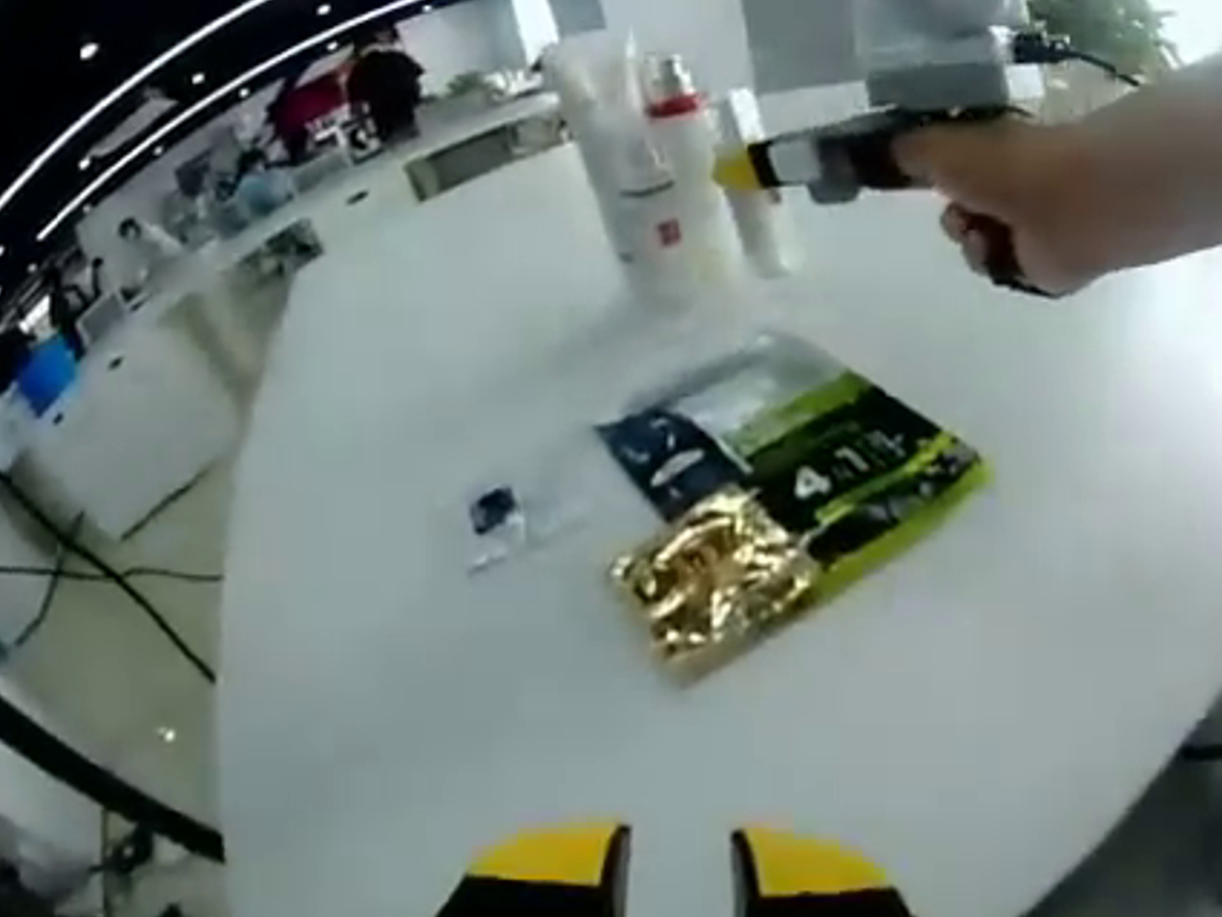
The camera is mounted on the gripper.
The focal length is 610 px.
If you average the pixel positions of the dark sachet pack and the small card at (495, 518), is the result to the left or right of the small card at (495, 518)?
A. left
B. right
B
Which way should a wrist camera swing, right or left, to re-center its view from the tall white tube to the dark sachet pack?
A. right
B. left
A
